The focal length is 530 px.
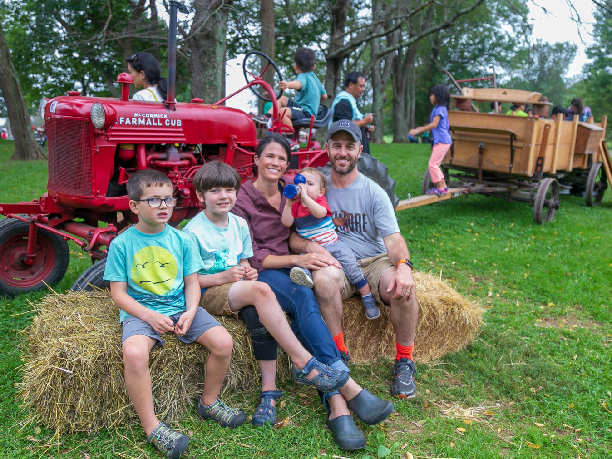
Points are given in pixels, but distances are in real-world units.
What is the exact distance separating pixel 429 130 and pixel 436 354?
13.8ft

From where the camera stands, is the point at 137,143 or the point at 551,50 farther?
the point at 551,50

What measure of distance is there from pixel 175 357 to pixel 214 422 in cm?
41

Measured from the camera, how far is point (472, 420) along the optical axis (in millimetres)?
3028

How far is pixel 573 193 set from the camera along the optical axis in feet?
32.0

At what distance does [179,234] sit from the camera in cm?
290

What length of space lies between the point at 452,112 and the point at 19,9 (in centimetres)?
1754

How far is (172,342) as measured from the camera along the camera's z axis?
286cm

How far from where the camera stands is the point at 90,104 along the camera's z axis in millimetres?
3820

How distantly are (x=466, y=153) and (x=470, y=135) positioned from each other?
0.31 m

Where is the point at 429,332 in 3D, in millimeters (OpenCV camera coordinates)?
(883, 730, 3755)

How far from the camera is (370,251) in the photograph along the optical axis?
365 centimetres

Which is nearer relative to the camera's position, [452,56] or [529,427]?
[529,427]

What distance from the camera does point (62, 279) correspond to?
4.55 m

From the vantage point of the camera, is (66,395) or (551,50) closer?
(66,395)

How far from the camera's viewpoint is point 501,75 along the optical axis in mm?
36568

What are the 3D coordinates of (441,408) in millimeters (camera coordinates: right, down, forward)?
(805, 1066, 3146)

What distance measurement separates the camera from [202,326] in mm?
2837

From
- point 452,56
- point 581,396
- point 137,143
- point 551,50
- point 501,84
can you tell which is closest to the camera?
point 581,396

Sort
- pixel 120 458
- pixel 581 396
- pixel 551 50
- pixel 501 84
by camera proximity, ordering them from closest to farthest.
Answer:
pixel 120 458, pixel 581 396, pixel 501 84, pixel 551 50

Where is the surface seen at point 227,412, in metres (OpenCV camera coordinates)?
(-0.42, 0.98, 2.87)

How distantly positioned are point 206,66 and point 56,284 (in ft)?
14.1

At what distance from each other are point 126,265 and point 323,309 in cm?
115
